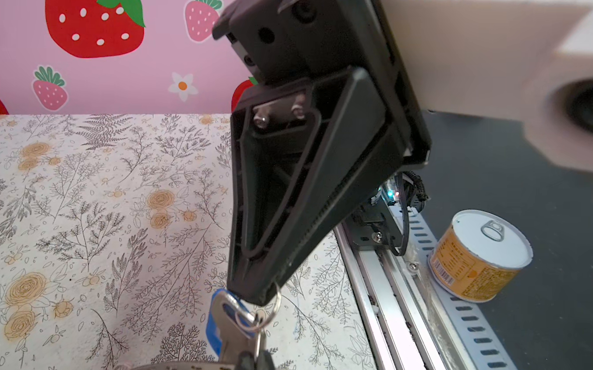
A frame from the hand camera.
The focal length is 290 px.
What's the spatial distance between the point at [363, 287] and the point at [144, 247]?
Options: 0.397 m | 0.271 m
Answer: 0.271 m
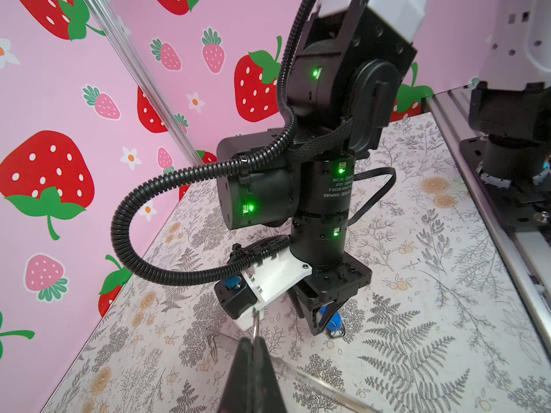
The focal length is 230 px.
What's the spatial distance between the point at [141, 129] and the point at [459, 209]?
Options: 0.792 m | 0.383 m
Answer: 0.792 m
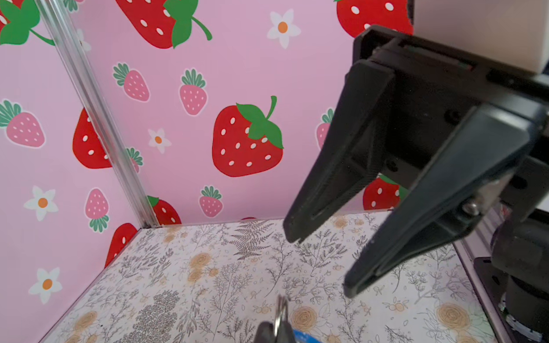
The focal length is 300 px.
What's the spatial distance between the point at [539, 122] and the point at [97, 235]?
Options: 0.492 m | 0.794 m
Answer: 0.794 m
